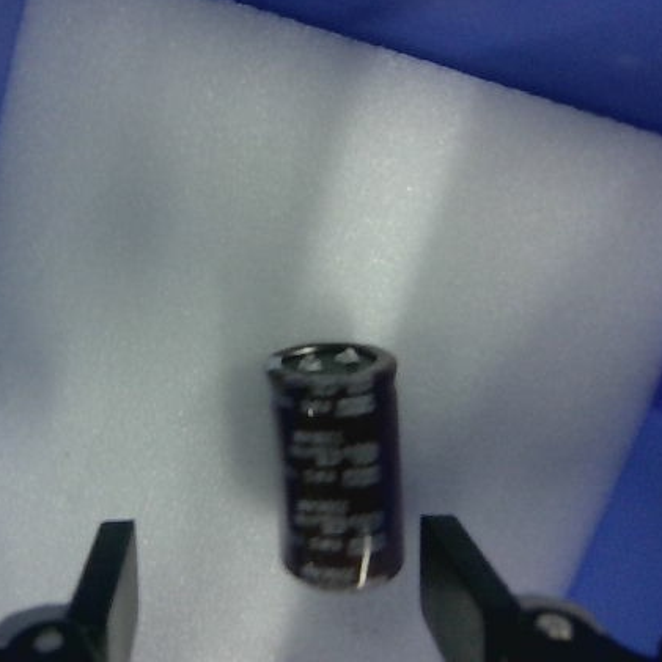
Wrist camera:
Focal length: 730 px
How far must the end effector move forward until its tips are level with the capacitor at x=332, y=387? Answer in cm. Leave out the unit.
1.1
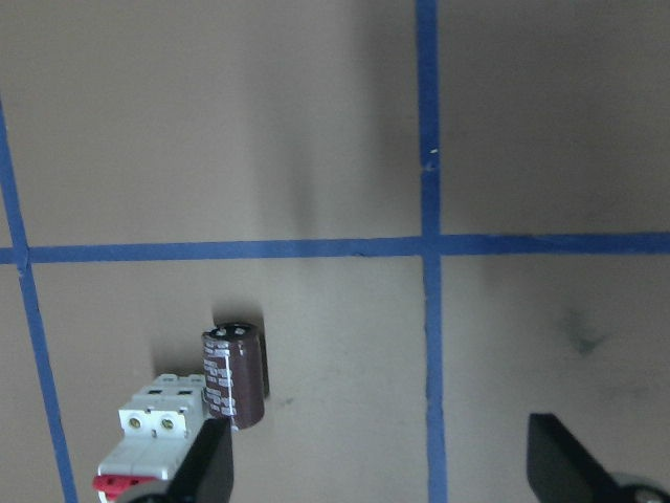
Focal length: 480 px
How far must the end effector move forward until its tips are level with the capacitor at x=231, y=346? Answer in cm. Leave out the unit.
10.6
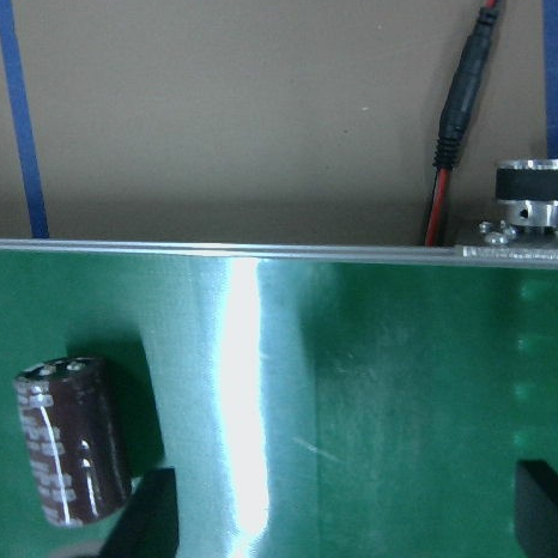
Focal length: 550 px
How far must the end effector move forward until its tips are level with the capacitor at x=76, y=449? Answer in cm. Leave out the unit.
3.1
